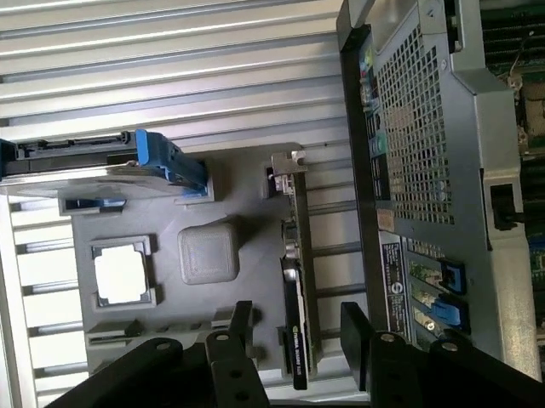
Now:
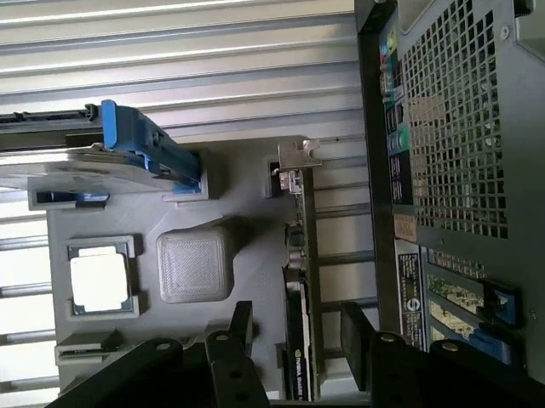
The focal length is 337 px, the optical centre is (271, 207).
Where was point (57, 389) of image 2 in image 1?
[85, 373]
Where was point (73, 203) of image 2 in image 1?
[97, 209]
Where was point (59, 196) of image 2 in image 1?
[84, 203]
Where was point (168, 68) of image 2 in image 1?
[173, 86]
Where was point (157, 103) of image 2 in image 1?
[163, 118]
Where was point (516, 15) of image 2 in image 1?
[450, 52]
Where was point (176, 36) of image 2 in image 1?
[180, 57]
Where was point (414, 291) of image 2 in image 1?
[397, 276]
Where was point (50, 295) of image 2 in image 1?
[77, 290]
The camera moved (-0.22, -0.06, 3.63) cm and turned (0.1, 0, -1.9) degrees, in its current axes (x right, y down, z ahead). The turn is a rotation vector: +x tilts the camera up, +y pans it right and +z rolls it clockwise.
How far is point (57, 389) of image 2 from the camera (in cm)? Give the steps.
Match in image 1: (85, 373)
Lens distortion: small
With the camera's turn undone = (85, 373) rotated by (-0.1, 0, 1.9) degrees = (79, 367)
Disparity in x = 79 − 57 = 22 px
Pixels from centre = 79 − 271 = -192 px
Depth = (focal length × move right − pixels from centre × move ahead) ÷ disparity = (337 × (-0.22) − (-192) × 3.63) ÷ 22 = (-74.14 − (-696.96)) ÷ 22 = 622.82 ÷ 22 = 28.3 cm
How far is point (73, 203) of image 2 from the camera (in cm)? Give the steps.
Match in image 1: (97, 209)
Lens distortion: small
With the camera's turn undone = (97, 209) rotated by (-0.1, 0, 1.9) degrees = (97, 204)
Disparity in x = 97 − 73 = 24 px
Pixels from centre = 97 − 271 = -174 px
Depth = (focal length × move right − pixels from centre × move ahead) ÷ disparity = (337 × (-0.22) − (-174) × 3.63) ÷ 24 = (-74.14 − (-631.62)) ÷ 24 = 557.48 ÷ 24 = 23.2 cm
